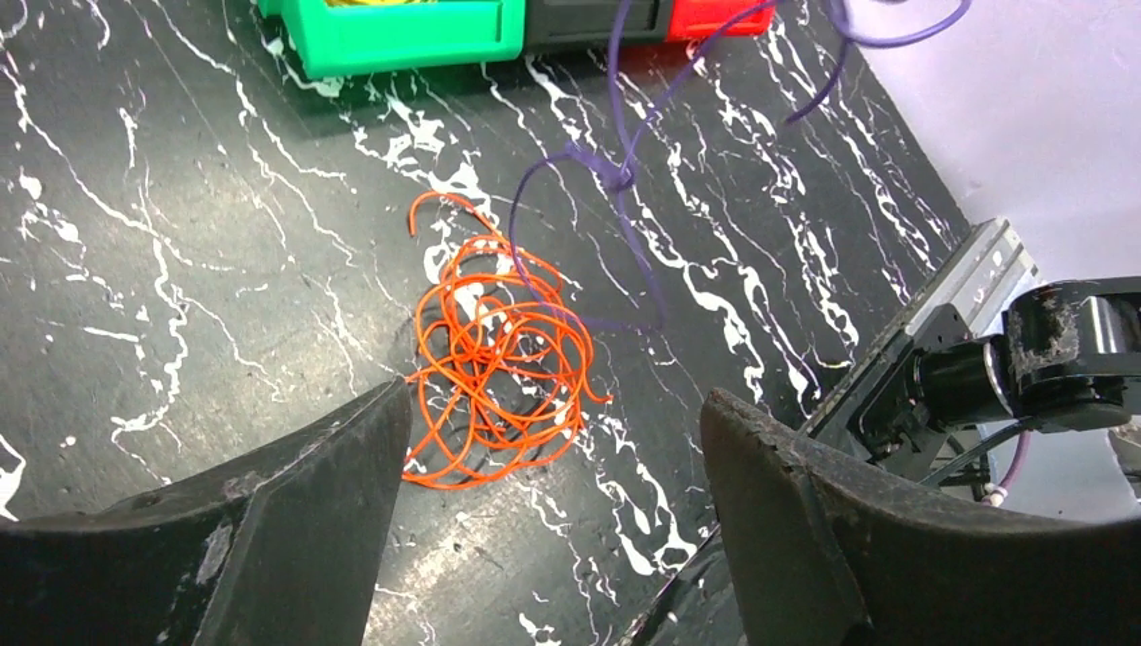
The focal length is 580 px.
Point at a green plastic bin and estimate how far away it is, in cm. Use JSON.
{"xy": [390, 37], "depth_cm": 27.7}
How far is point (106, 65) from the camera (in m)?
0.250
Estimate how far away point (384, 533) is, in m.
0.130
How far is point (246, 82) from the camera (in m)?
0.277
